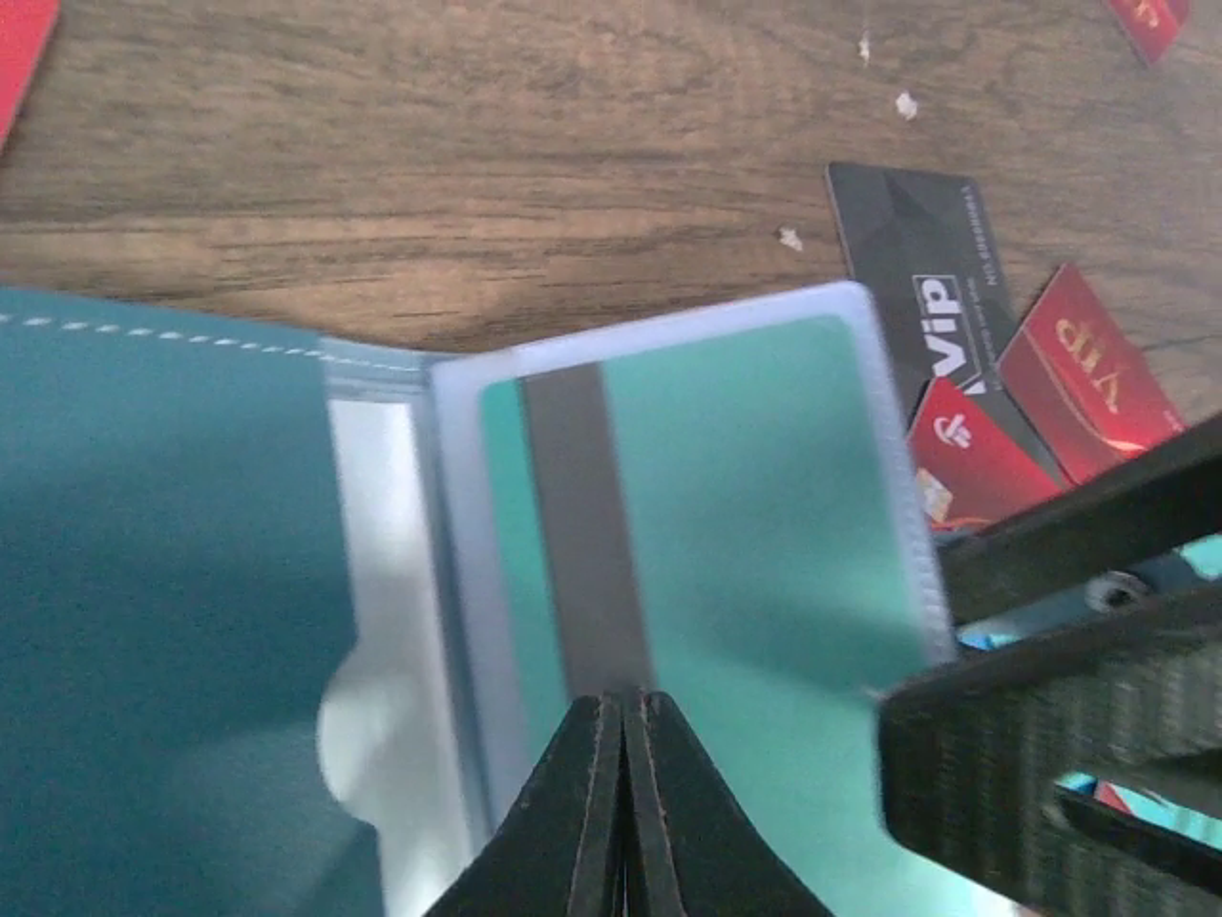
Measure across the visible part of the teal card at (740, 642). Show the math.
Actual span ≈ 5.3 cm
Endpoints: (521, 681), (923, 610)
Span in the image = √((923 - 521)² + (681 - 610)²) = 408 px
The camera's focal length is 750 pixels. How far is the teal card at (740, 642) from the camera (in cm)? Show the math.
Depth = focal length · actual span / span in the image = 750 · 5.3 / 408 = 9.7 cm
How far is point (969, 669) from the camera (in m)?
0.07
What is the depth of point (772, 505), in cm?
9.9
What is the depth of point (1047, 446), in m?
0.18
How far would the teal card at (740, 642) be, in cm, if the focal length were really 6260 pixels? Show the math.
Depth = focal length · actual span / span in the image = 6260 · 5.3 / 408 = 81.3 cm
